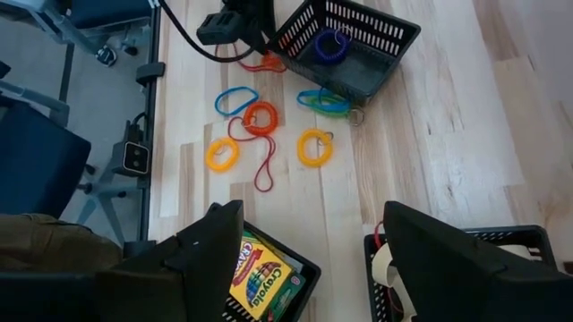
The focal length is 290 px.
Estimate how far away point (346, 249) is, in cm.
34.9
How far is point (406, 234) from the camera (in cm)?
8.8
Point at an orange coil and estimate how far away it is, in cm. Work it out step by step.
Pixel: (260, 106)
Opposite edges: (243, 118), (277, 118)
Size in pixels = 277 − 243 = 34 px
Real size ≈ 5.1 cm
Depth = focal length × real size / size in pixels = 290 × 5.1 / 34 = 43.5 cm
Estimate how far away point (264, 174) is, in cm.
40.4
